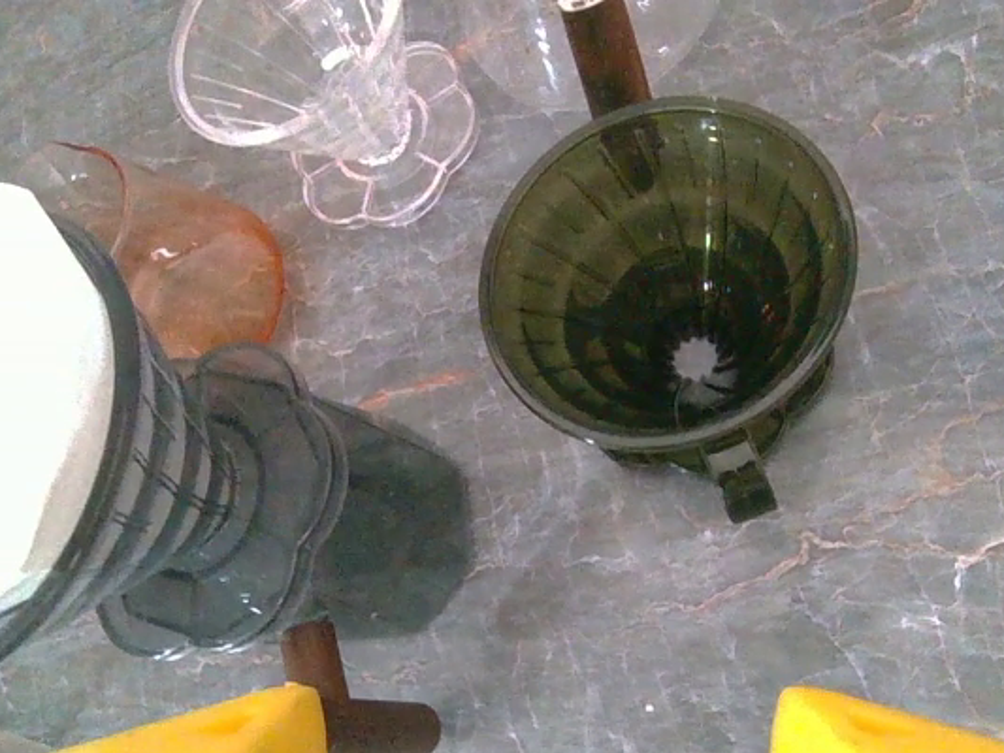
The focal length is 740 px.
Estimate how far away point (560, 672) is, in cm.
27.2
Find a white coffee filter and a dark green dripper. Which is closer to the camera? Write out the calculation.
White coffee filter: pixel (2, 377), depth ≈ 13.0 cm
Dark green dripper: pixel (671, 273), depth ≈ 26.0 cm
Compare the depths: 13.0 < 26.0
Closer to the camera: white coffee filter
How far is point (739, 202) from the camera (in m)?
0.224
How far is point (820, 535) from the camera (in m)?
0.253
